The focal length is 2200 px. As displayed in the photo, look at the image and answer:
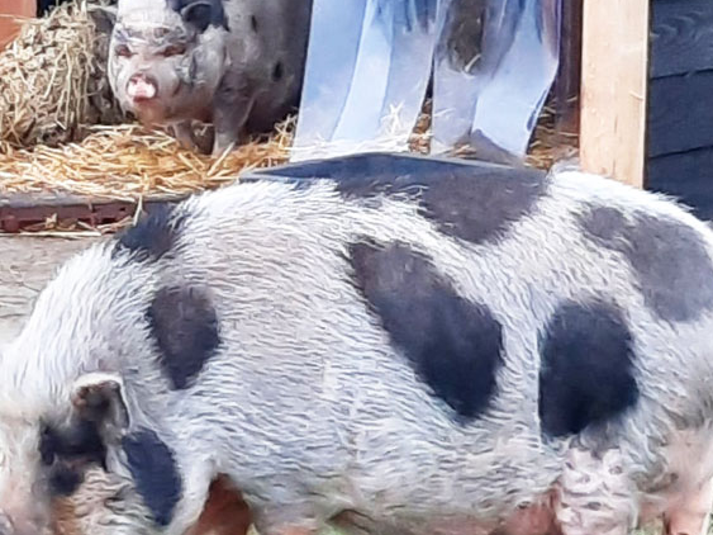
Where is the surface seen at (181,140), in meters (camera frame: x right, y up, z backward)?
(-0.58, 0.43, -7.36)

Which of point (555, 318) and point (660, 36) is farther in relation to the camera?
point (660, 36)

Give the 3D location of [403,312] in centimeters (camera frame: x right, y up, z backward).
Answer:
(7, -7, -347)

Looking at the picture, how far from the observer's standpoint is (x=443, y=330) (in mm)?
3469

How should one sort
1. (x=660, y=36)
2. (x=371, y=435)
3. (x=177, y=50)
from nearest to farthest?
(x=371, y=435)
(x=660, y=36)
(x=177, y=50)

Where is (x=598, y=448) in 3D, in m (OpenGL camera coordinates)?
(0.39, -0.29, -3.53)

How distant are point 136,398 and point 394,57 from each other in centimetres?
312

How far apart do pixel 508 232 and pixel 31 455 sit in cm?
85

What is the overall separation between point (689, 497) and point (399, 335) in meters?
0.60

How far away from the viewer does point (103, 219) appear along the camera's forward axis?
20.8 feet

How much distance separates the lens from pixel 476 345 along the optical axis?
3468 mm

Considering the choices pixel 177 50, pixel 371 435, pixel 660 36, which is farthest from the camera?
pixel 177 50

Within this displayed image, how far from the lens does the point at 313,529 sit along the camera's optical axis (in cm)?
352

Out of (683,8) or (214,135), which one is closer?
(683,8)

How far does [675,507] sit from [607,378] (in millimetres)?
316

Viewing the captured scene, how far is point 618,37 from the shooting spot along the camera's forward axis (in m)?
5.62

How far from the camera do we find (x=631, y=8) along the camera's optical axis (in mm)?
5620

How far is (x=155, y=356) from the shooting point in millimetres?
3441

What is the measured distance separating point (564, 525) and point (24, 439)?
880mm

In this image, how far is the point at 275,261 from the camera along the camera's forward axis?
11.6ft

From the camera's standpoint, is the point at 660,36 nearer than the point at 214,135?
Yes

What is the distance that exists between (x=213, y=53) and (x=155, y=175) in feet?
1.69

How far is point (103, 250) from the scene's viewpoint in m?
3.58
